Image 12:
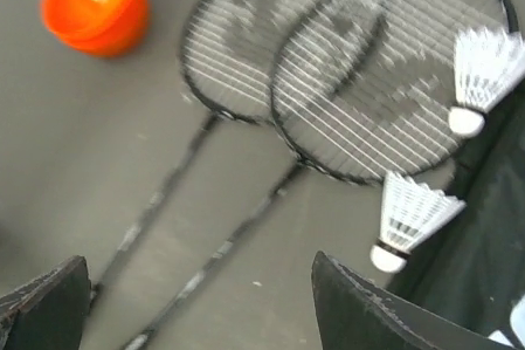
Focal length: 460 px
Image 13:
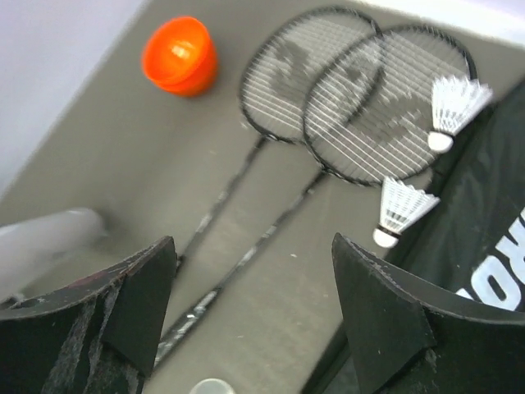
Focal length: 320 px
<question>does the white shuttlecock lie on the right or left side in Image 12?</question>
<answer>Right.</answer>
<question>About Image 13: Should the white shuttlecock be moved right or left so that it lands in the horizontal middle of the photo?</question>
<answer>Left.</answer>
